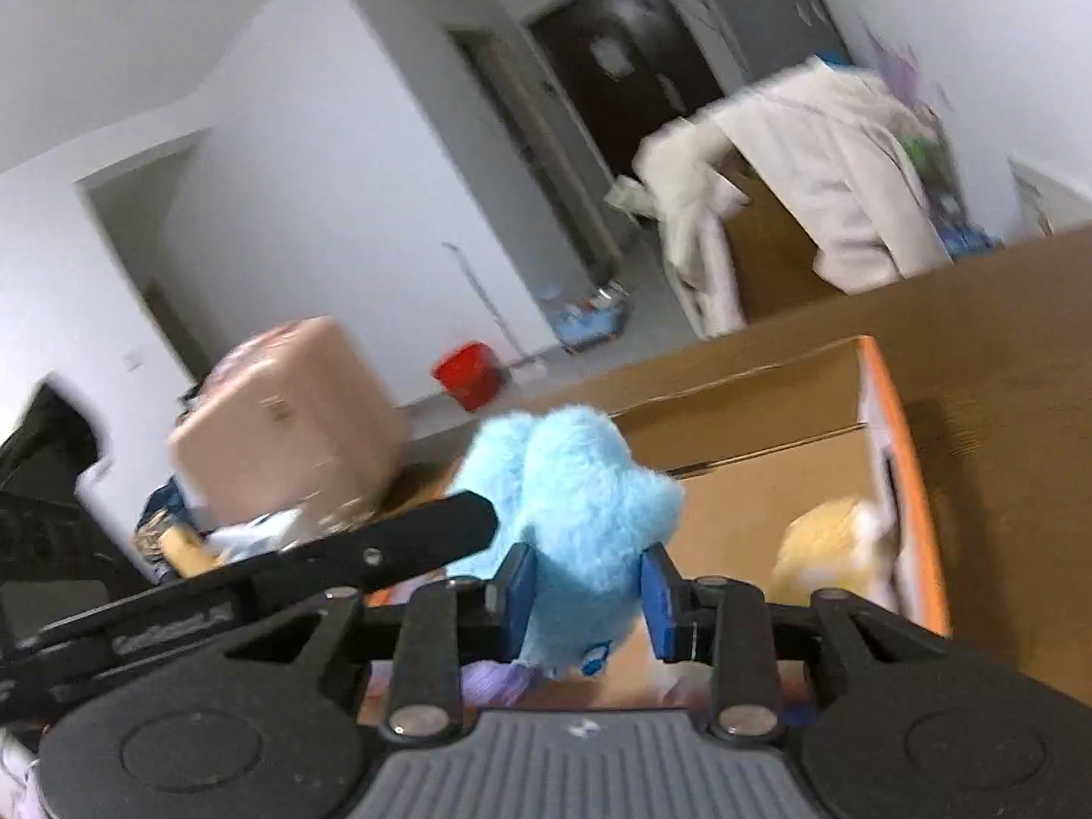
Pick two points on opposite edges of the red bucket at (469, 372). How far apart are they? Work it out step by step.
Real span ~ 34.2 cm
Edges: (449, 395), (496, 356)
Apparent span = sqrt((496 - 449)**2 + (395 - 356)**2) = 61 px
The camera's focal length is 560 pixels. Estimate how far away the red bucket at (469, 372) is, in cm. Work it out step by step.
Distance from the camera = focal length * real span / apparent span = 560 * 34.2 / 61 = 314.0 cm
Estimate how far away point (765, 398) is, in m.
0.365
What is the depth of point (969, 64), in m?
0.922
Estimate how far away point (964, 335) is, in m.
0.368
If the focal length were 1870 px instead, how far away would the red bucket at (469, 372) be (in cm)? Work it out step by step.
Distance from the camera = focal length * real span / apparent span = 1870 * 34.2 / 61 = 1048.4 cm
